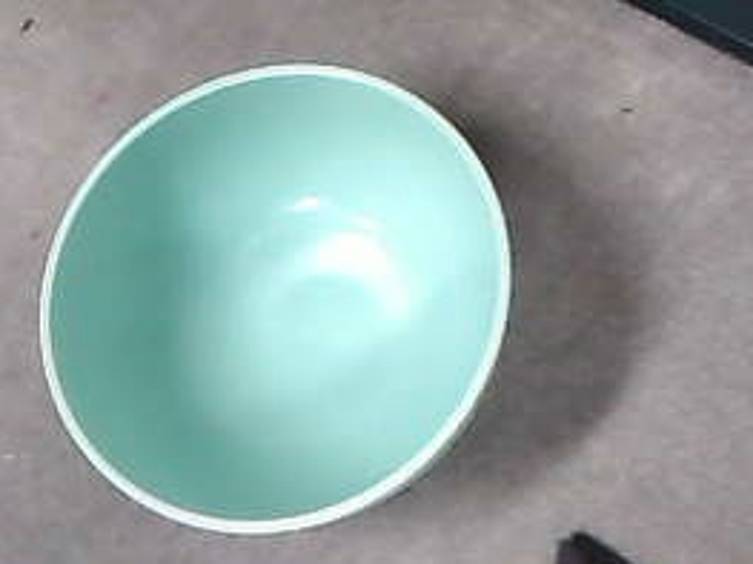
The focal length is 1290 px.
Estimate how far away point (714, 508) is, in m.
0.315
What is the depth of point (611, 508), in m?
0.324
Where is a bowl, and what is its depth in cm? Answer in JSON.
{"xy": [279, 282], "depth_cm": 36.9}
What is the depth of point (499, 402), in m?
0.342
